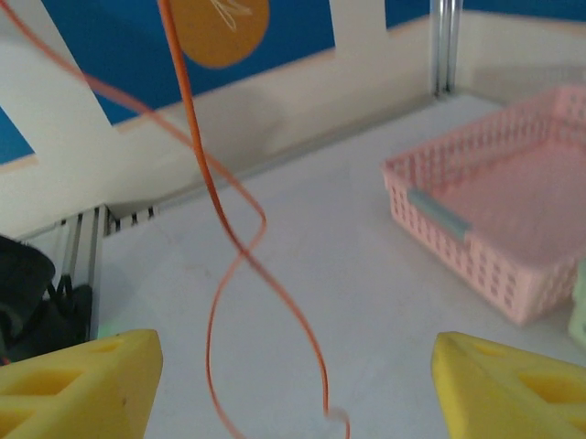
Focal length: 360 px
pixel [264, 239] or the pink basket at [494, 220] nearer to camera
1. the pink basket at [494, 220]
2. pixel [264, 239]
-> 1. the pink basket at [494, 220]
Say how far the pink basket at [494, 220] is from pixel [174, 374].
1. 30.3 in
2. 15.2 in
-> 2. 15.2 in
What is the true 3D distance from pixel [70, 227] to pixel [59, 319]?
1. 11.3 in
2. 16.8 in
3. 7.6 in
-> 1. 11.3 in
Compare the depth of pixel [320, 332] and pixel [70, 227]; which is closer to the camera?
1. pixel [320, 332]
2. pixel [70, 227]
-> 1. pixel [320, 332]
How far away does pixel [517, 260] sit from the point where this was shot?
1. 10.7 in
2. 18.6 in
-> 1. 10.7 in
